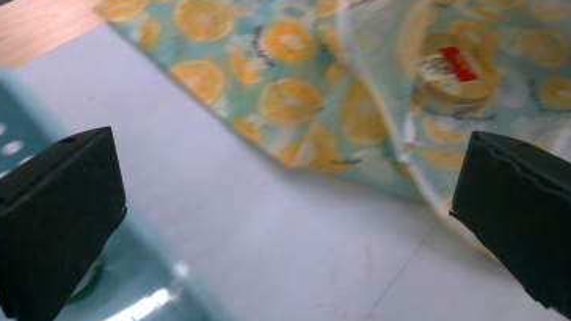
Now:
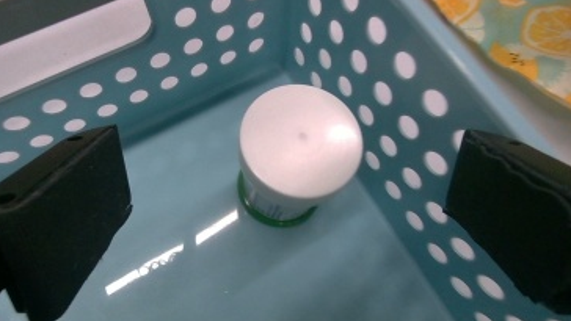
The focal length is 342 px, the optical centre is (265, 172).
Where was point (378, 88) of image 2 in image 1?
hidden
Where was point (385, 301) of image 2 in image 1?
out of view
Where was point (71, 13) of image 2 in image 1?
out of view
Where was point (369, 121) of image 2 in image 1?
hidden
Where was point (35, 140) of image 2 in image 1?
out of view
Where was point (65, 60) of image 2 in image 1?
out of view
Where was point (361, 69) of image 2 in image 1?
hidden
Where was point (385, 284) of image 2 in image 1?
out of view
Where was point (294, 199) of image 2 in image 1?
hidden
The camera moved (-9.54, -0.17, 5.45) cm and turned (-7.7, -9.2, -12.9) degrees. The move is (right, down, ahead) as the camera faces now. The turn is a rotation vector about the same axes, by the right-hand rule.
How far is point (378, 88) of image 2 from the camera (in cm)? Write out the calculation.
In image 1: hidden, so can't triangulate
Depth ≈ 12.1 cm
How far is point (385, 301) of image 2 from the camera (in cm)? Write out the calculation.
In image 1: out of view, so can't triangulate
Depth ≈ 14.6 cm
